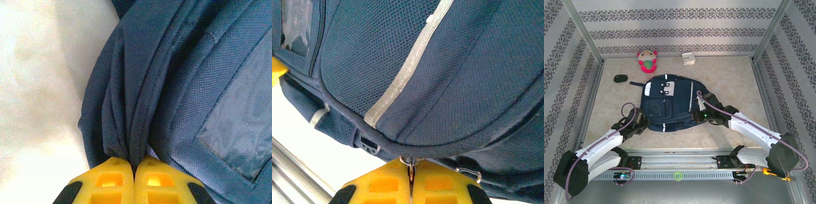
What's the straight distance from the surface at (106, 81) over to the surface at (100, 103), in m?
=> 0.016 meters.
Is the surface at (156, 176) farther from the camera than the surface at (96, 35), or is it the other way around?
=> The surface at (96, 35).
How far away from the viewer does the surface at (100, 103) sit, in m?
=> 0.113 meters.
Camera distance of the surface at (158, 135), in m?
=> 0.106 meters.
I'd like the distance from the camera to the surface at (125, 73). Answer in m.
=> 0.103 meters.
